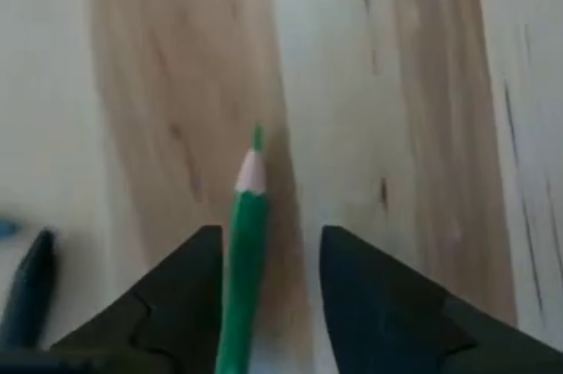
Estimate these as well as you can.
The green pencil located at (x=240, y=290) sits 1.1 cm from the gripper's fingertips.
